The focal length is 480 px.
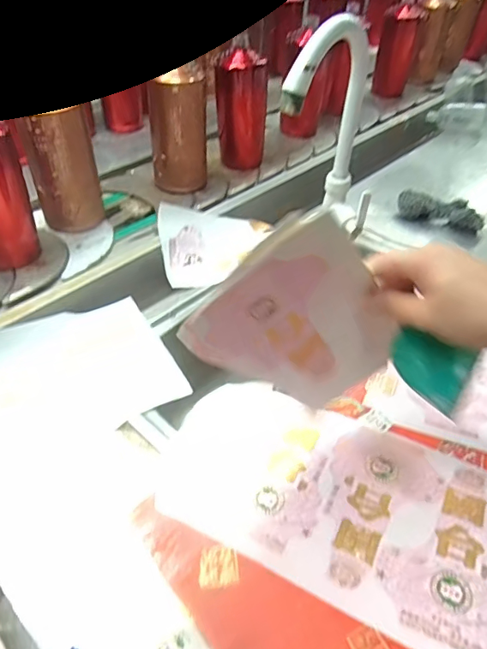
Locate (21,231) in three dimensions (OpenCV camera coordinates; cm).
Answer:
(-27.4, -11.5, 59.2)

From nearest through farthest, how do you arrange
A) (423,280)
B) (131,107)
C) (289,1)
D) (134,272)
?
(423,280), (134,272), (131,107), (289,1)

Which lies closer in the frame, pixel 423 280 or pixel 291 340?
pixel 423 280

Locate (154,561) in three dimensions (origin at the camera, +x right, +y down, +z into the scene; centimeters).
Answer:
(-7.2, 19.2, 38.8)

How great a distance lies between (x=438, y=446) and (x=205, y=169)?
53.1 centimetres

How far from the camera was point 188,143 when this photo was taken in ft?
2.291

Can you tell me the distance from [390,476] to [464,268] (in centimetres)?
20.7

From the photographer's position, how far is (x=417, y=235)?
29.72 inches

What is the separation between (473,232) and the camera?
2.437 feet

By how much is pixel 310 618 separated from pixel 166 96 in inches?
24.50

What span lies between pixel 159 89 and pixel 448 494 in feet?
1.956

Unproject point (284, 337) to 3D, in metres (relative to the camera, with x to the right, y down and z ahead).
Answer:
(0.032, 0.010, 0.377)

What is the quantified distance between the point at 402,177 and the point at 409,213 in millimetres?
218

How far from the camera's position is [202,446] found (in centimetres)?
46.0

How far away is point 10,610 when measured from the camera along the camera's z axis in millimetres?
354

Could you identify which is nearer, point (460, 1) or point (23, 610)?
point (23, 610)

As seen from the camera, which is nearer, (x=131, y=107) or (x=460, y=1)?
(x=131, y=107)

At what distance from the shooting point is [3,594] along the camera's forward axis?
1.184 feet

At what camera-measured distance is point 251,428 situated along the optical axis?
469mm

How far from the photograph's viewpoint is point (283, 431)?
18.25 inches

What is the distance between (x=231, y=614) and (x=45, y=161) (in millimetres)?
533

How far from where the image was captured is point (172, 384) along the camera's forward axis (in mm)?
510

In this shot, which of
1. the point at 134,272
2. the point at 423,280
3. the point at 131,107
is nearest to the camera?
the point at 423,280
